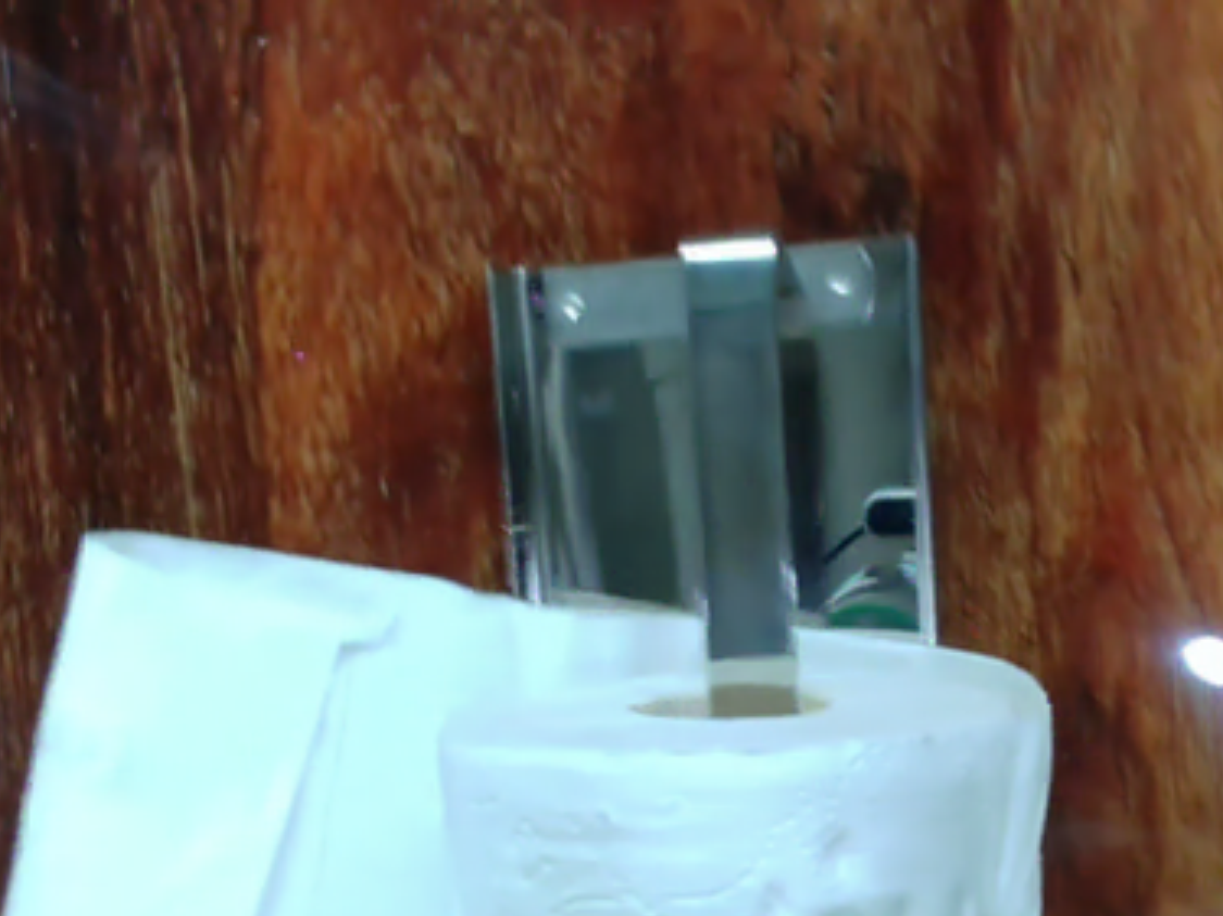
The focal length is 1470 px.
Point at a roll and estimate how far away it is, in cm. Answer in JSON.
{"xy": [741, 813], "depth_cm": 21.7}
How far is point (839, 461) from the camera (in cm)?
36.2
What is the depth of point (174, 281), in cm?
36.4
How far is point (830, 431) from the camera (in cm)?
36.2
